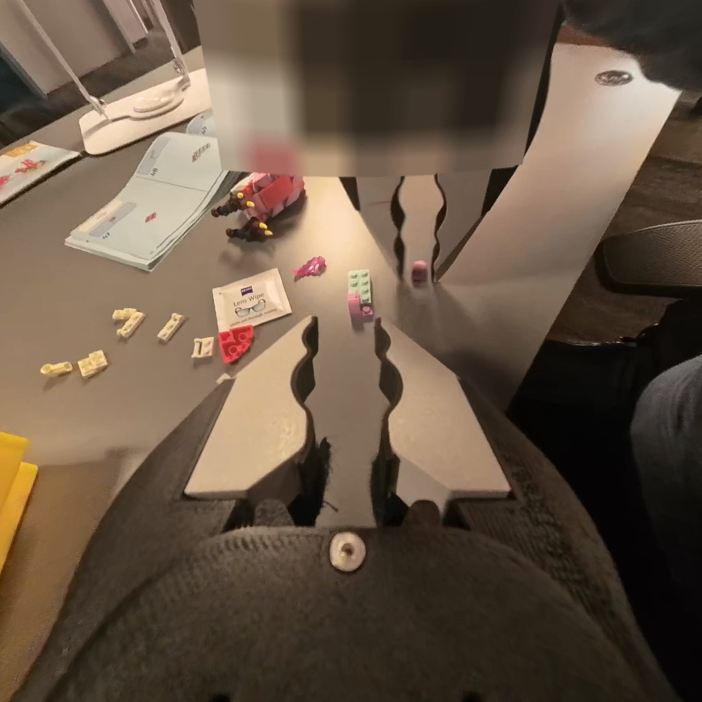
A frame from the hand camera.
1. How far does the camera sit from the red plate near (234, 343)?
~21.0cm
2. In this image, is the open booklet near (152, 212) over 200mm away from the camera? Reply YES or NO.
YES
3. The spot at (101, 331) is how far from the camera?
~23.6cm
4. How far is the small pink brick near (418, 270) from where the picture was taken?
~21.9cm
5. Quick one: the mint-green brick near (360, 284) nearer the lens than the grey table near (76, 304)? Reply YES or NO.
YES
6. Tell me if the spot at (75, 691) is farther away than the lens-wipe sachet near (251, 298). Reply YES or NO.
NO
